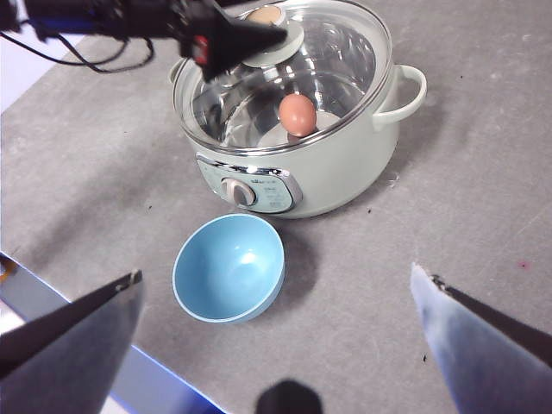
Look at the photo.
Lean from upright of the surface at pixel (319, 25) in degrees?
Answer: 19
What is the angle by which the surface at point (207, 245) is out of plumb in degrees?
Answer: 23
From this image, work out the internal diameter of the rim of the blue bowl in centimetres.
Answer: 11.0
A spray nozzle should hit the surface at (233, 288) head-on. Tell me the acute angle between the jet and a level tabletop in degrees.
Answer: 84
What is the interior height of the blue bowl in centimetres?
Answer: 4.6
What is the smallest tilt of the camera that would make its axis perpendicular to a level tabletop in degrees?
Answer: 36
